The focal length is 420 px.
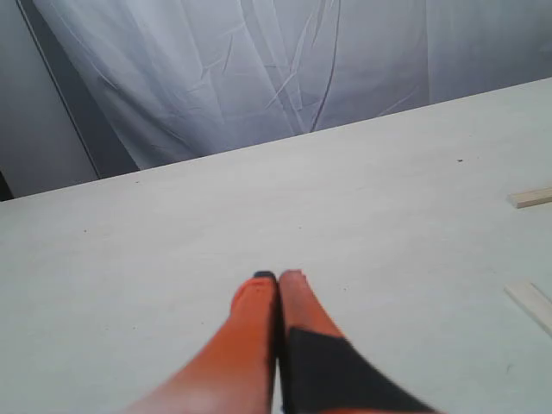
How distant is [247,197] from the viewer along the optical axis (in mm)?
555

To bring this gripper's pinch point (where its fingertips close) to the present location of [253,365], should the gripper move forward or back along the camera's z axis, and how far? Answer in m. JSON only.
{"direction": "back", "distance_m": 0.048}

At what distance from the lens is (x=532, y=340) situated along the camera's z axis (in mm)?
300

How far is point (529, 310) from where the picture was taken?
32.1 cm

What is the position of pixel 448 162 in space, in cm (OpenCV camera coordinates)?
(21.7, -3.1, 53.2)

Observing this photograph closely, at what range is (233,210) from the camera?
53.4cm

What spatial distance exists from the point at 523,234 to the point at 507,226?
0.02 metres

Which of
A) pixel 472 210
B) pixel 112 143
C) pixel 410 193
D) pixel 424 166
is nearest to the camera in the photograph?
pixel 472 210

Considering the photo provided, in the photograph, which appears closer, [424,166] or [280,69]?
[424,166]

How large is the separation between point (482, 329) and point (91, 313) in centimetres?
34.6

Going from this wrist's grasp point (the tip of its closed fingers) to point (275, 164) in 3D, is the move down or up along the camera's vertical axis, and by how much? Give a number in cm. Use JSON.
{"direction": "up", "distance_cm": 6.7}

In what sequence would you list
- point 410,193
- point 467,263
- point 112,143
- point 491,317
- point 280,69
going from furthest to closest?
1. point 112,143
2. point 280,69
3. point 410,193
4. point 467,263
5. point 491,317

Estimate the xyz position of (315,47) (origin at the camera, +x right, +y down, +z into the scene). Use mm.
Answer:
(73, -254, 767)

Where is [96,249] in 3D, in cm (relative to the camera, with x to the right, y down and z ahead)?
(-21.6, 7.5, 51.7)

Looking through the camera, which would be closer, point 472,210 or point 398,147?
point 472,210

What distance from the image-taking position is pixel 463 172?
50.6 centimetres

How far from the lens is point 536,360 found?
286mm

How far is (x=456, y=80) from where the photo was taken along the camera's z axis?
2.687 ft

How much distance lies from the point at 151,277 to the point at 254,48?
47.8cm

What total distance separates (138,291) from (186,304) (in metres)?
0.06

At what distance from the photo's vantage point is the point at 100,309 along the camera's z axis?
0.42 m

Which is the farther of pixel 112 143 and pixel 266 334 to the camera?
pixel 112 143

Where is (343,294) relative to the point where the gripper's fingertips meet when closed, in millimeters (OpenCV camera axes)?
(59, 61, 252)

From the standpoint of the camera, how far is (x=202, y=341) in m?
0.36

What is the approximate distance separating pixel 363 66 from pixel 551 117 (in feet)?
1.06

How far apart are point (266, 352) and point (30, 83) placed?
979 millimetres

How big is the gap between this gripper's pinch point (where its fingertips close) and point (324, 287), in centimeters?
27.3
